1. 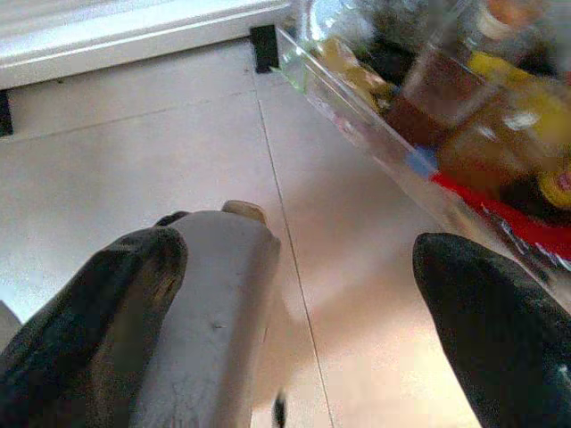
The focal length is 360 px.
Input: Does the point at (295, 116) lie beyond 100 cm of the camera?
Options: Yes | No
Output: No
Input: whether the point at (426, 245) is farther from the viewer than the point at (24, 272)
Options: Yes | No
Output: No
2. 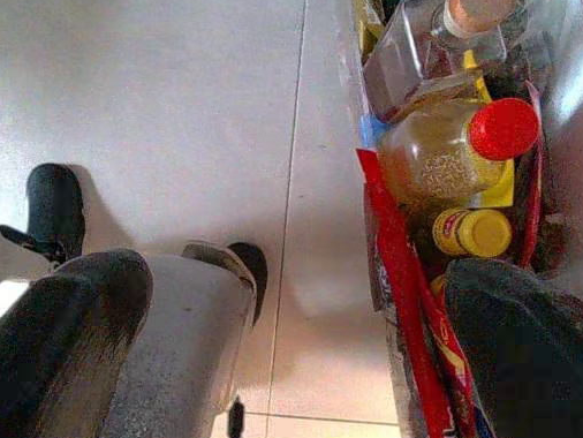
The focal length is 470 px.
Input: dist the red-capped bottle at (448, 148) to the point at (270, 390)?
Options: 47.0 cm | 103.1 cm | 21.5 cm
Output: 47.0 cm
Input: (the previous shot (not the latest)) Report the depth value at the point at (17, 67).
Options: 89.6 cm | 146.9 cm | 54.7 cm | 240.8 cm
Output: 54.7 cm
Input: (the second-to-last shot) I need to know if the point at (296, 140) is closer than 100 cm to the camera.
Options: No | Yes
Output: Yes
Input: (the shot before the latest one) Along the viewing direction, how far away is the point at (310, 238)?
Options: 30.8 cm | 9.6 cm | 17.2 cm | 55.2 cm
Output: 55.2 cm
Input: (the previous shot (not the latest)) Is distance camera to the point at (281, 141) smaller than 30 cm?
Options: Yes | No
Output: No
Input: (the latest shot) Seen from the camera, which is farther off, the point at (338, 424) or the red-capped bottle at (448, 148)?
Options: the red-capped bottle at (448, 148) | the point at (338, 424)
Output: the point at (338, 424)
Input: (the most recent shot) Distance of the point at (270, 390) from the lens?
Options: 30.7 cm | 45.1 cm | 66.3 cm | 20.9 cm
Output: 66.3 cm
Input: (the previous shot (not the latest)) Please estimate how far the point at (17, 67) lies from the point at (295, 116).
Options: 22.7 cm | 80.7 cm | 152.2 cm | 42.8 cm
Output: 42.8 cm
